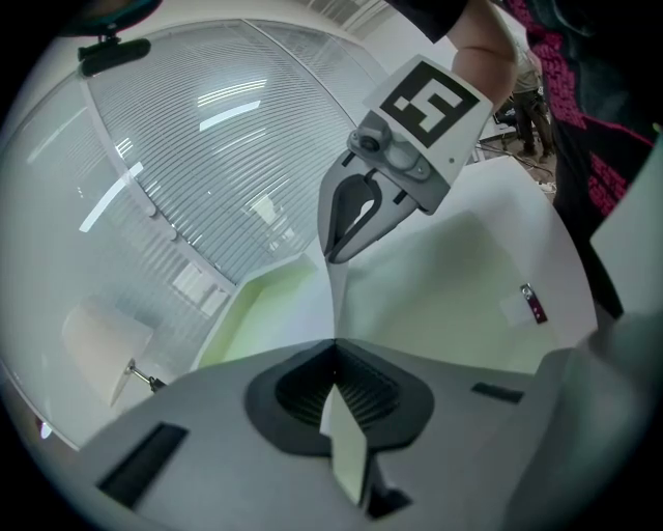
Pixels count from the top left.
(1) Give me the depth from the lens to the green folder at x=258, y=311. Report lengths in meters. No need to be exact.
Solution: Approx. 0.33 m.
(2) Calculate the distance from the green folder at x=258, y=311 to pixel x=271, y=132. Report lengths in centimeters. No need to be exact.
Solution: Approx. 64 cm.
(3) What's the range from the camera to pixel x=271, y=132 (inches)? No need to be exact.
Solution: Approx. 19 in.
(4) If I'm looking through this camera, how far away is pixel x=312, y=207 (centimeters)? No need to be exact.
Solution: Approx. 59 cm.
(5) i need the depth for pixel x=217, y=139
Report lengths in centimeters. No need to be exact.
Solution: Approx. 36 cm.
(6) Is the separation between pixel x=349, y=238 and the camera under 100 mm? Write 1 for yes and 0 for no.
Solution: 0
